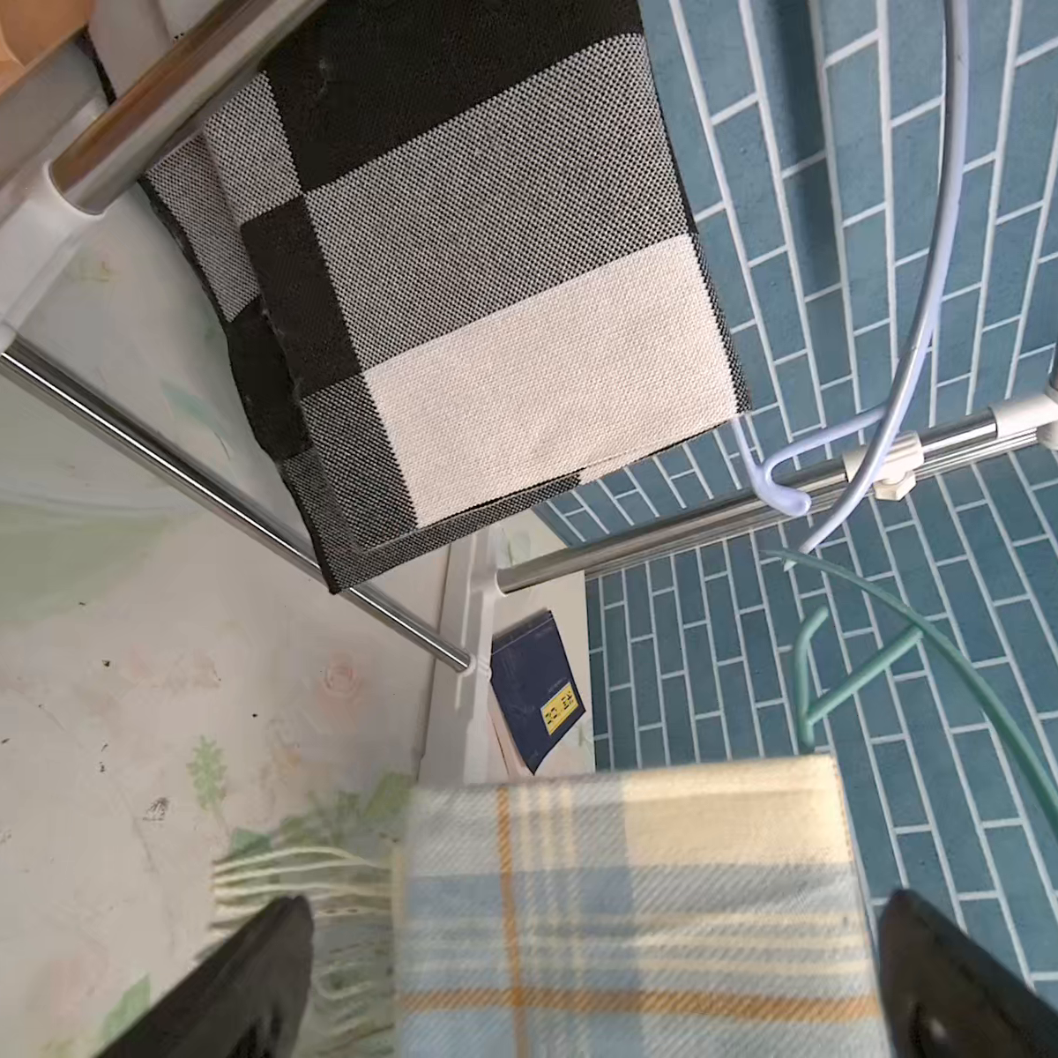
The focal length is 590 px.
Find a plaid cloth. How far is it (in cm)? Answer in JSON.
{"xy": [631, 912], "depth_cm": 23.8}
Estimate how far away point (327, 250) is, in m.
0.26
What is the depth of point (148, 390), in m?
0.35
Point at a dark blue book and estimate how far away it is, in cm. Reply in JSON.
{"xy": [537, 692], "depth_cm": 66.5}
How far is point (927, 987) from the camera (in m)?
0.08
